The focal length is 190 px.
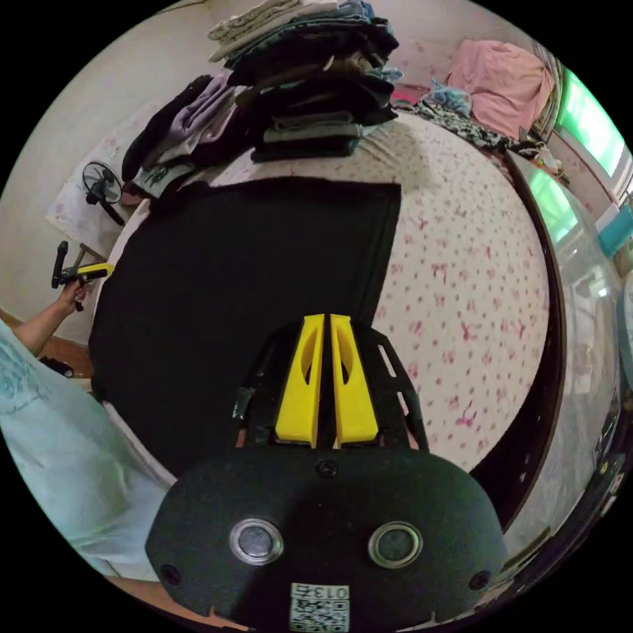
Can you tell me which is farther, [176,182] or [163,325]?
[176,182]

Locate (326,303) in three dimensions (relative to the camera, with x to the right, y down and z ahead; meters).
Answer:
(0.012, -0.015, 0.226)

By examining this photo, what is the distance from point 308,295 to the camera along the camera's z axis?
0.766 ft

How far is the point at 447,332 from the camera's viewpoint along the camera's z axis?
0.618 feet

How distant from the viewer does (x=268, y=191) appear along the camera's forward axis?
0.317 meters

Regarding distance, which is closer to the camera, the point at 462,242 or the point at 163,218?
the point at 462,242

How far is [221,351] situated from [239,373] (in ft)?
0.132

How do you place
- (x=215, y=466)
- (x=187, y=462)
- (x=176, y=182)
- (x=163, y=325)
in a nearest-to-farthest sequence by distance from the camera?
(x=215, y=466)
(x=187, y=462)
(x=163, y=325)
(x=176, y=182)

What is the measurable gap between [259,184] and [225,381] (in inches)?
13.95

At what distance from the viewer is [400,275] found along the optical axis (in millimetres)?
220

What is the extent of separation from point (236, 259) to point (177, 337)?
0.152 meters

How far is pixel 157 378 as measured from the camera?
0.798ft

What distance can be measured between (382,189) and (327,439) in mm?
357

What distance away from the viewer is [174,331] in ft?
0.859

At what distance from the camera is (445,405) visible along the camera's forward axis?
0.544ft

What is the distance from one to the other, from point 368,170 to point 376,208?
0.375ft

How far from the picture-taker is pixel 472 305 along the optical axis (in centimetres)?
19.0

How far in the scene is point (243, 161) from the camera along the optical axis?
40.0cm

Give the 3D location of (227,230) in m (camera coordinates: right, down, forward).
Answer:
(-0.159, -0.152, 0.306)

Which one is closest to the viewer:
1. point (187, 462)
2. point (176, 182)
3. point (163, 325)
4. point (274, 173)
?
point (187, 462)

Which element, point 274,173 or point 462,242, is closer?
point 462,242

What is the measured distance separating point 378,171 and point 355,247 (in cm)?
19.5

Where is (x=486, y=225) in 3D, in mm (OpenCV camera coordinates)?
(270, -146, 216)
